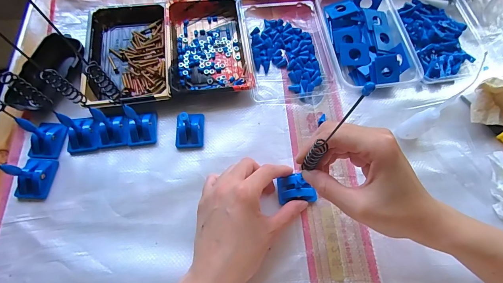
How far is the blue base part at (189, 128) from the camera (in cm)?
35.7
